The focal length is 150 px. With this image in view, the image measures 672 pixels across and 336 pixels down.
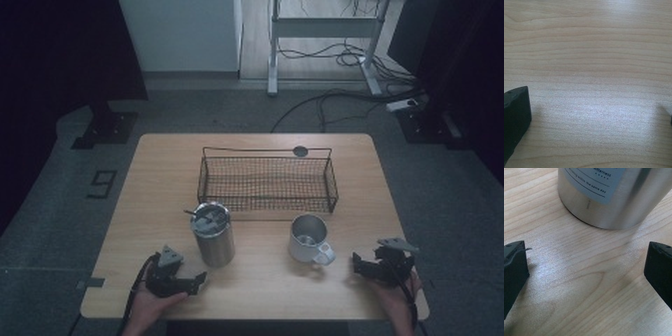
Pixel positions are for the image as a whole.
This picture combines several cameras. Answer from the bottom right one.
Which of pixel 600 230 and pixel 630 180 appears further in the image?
pixel 600 230

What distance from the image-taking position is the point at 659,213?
5.71 inches

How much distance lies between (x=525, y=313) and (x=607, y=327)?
5.2 centimetres

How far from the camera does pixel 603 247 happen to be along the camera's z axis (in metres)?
0.120

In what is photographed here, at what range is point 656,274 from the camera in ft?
0.292

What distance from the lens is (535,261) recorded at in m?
0.105

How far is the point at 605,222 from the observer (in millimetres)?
116

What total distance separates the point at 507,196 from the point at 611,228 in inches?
3.55

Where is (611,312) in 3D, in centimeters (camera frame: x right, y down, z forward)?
(1.5, 4.0, 10.1)

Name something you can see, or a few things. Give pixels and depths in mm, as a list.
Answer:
- steel tumbler [617, 197]: 94 mm

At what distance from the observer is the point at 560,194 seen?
0.416ft

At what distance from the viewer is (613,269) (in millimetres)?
114

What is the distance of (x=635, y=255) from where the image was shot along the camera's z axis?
0.122 m

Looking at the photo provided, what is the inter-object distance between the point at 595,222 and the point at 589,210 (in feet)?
0.044

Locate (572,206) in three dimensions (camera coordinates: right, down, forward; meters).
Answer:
(-0.012, -0.035, 0.117)

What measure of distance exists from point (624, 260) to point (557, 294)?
5.5 centimetres

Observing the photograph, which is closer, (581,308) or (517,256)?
(517,256)

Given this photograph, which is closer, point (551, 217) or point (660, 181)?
point (660, 181)
